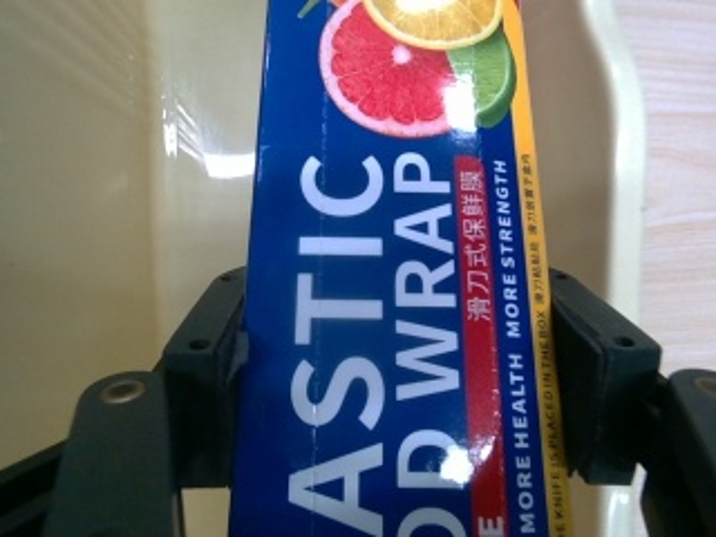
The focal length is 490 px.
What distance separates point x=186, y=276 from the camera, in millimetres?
roughly 251 millimetres
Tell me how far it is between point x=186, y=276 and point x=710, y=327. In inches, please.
roughly 12.7 inches
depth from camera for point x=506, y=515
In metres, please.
roughly 0.077 metres
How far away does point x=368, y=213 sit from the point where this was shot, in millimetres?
roughly 90 millimetres
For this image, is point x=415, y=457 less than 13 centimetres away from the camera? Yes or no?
yes
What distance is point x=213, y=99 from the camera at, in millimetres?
roughly 247 millimetres
